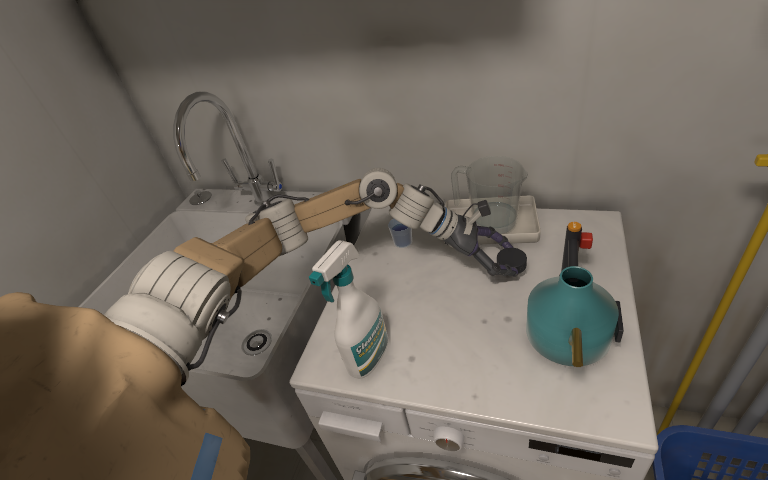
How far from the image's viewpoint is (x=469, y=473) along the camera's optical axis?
2.694ft

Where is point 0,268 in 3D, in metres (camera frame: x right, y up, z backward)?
(-0.826, -0.061, -0.958)

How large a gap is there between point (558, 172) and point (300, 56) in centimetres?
64.9

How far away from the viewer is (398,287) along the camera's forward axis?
951 mm

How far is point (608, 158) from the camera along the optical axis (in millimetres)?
973

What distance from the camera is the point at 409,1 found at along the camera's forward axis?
87.2 cm

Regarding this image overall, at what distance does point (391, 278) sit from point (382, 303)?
2.83 inches

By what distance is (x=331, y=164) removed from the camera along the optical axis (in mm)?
1197

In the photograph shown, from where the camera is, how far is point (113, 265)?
3.994 feet

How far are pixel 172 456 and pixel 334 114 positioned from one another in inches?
32.54

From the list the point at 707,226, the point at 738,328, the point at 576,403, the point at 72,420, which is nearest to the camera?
the point at 72,420

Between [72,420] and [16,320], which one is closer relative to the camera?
[72,420]

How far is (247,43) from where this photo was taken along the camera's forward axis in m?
1.028

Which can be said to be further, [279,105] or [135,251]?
[135,251]

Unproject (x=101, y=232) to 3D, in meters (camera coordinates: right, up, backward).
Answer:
(-0.748, 0.020, -1.178)

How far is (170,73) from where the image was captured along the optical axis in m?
1.144

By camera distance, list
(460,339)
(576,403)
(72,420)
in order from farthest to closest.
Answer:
(460,339) → (576,403) → (72,420)

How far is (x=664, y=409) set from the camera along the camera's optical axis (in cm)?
149.3

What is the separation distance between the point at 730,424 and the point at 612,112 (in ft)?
3.889

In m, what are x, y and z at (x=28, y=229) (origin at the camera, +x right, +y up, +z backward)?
(-0.804, 0.024, -1.007)

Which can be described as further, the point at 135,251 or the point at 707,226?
the point at 135,251

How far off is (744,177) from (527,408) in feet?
2.253

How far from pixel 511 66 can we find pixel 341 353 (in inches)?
25.71
